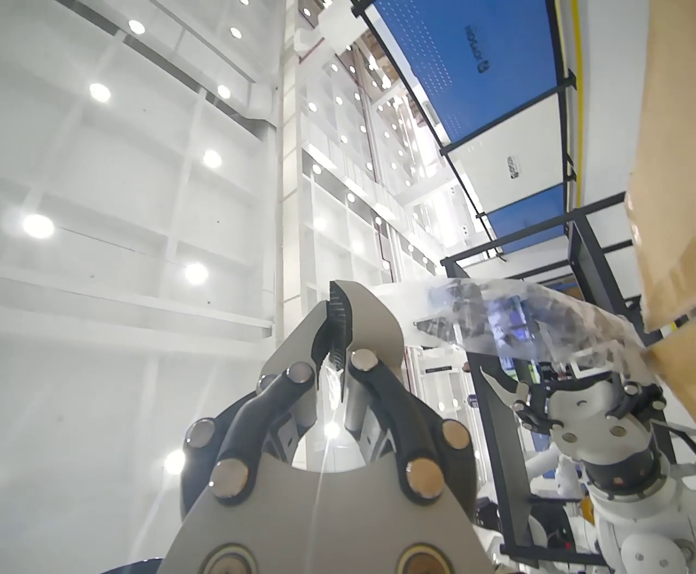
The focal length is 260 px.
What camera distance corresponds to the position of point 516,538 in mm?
543

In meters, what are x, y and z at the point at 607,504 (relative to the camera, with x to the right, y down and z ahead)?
(0.265, 0.209, 0.235)

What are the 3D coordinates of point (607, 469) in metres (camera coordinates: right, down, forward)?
(0.254, 0.167, 0.230)

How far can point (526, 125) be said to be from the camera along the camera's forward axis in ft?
6.676

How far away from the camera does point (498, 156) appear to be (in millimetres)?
2302

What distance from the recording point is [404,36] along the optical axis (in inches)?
62.35

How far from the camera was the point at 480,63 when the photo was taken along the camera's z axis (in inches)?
66.29

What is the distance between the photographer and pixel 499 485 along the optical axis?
0.588 meters

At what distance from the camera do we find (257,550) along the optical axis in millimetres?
65

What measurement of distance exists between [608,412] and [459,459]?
25.9 cm

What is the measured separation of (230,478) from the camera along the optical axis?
64mm

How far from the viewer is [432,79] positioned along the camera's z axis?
180.0 cm

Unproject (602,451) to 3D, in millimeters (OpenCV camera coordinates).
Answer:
(242, 146, 226)

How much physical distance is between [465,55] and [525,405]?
2320 mm
